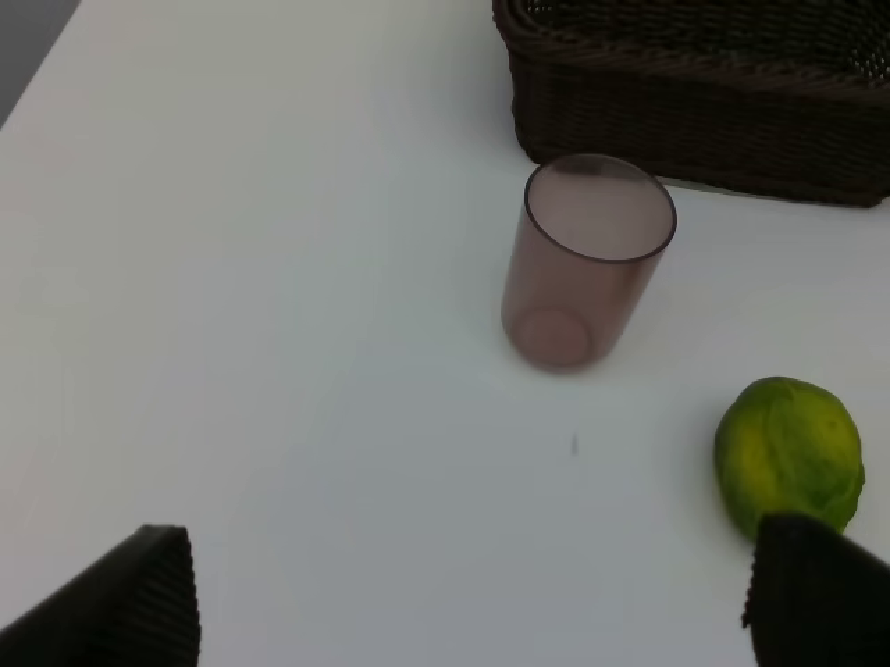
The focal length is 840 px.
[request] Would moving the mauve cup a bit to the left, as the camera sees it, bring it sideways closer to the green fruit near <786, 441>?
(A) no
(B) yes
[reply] A
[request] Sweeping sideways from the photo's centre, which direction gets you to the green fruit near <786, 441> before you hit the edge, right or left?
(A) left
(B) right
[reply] B
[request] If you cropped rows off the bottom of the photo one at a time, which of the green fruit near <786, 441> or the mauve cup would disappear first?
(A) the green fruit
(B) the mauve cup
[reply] A
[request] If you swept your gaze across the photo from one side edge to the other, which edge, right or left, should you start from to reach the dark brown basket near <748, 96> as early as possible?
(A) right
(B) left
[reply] A
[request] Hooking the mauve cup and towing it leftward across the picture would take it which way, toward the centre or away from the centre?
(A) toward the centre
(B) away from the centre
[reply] A
